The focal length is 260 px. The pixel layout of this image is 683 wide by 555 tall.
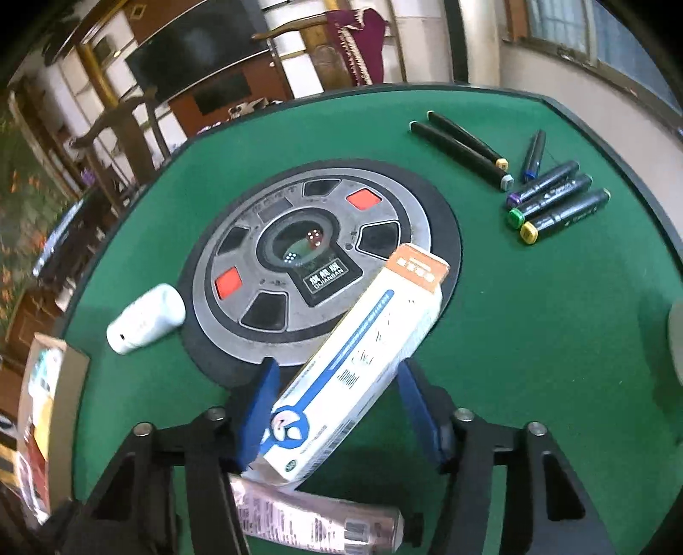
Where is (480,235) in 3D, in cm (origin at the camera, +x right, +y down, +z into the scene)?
(9.8, -4.1, 15.7)

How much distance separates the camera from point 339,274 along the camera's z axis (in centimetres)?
16.5

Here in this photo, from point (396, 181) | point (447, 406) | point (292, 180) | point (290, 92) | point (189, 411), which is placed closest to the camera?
point (447, 406)

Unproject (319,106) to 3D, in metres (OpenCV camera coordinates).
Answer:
(-0.032, -0.343, 0.385)

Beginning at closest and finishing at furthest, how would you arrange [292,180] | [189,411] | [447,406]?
[447,406]
[189,411]
[292,180]

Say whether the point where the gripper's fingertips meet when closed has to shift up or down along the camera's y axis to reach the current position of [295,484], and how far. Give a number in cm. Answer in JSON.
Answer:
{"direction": "down", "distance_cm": 5.3}

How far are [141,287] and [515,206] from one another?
0.350 m

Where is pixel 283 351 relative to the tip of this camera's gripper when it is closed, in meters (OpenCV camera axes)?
(-0.032, -0.004, 0.017)

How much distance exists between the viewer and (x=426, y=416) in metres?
0.075

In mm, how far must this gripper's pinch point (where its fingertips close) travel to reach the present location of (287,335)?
40

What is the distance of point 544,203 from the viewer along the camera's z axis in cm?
14.3

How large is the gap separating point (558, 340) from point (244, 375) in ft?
0.605

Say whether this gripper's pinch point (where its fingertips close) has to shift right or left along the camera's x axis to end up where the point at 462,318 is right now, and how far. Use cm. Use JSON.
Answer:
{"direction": "right", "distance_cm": 6.7}

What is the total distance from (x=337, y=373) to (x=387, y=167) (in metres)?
0.194

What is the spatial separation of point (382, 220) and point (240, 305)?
11.6 cm

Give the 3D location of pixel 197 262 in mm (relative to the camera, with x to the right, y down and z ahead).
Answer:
(-127, -29, 213)

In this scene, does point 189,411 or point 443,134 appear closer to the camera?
point 189,411

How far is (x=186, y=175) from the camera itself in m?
0.361

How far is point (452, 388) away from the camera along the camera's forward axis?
0.374 ft

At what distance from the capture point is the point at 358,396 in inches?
4.06

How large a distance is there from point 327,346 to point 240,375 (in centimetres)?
6.7

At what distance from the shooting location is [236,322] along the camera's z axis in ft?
0.542

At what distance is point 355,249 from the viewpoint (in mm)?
173

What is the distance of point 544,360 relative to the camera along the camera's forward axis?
0.105m

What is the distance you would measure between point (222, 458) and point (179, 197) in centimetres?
37.8

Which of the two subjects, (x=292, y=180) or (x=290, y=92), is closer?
(x=292, y=180)

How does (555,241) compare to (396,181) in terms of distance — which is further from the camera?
(396,181)
